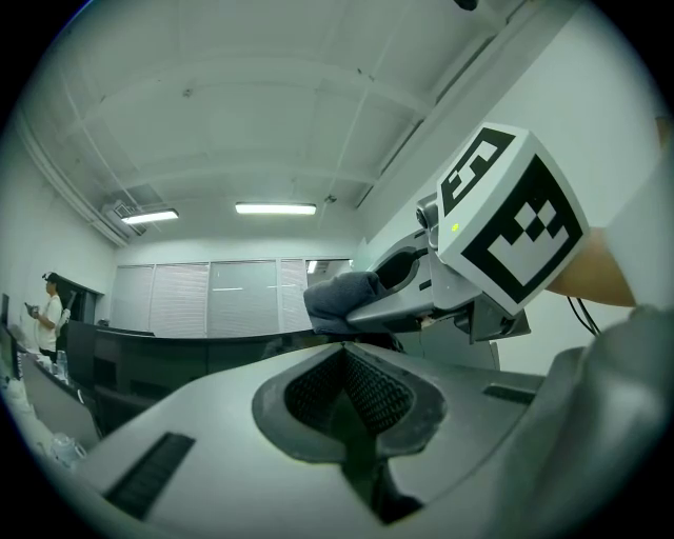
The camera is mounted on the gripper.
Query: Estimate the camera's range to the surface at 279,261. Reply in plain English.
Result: About 2.7 metres from the camera.
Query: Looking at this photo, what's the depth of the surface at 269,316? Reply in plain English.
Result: Maybe 2.3 metres.
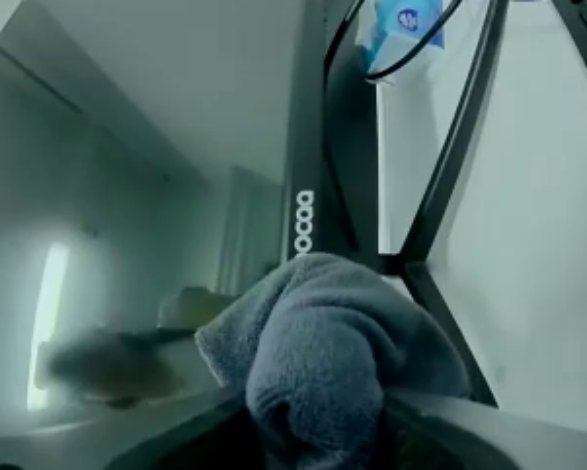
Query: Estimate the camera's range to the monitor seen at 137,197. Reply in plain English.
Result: About 2.7 metres from the camera.
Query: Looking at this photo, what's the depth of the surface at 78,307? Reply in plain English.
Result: Maybe 2.5 metres.
